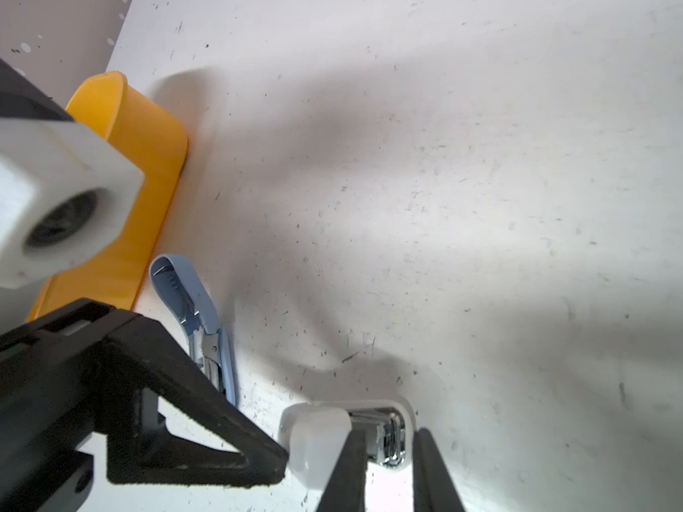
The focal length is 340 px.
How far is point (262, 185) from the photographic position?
269mm

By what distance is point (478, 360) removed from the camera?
5.59 inches

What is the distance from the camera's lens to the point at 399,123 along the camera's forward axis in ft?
0.654

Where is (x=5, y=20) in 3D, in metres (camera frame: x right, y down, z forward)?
(-0.495, -0.332, 0.583)

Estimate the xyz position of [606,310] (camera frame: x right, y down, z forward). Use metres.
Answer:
(0.100, 0.019, 0.117)

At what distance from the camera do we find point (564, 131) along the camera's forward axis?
13.9 cm

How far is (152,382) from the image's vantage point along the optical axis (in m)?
0.139

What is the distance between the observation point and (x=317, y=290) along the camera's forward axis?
21.0cm

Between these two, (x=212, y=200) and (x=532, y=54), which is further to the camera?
(x=212, y=200)

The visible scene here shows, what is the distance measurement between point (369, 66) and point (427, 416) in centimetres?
20.3

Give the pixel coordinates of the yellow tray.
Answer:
(137, 156)

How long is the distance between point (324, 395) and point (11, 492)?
0.378 ft

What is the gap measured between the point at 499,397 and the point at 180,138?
34.0 cm

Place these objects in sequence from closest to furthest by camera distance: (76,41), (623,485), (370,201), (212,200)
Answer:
(623,485), (370,201), (212,200), (76,41)

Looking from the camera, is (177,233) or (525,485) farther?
(177,233)

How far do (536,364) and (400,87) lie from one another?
0.535ft

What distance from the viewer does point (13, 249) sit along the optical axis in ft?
0.270

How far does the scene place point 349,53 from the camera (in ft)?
0.797
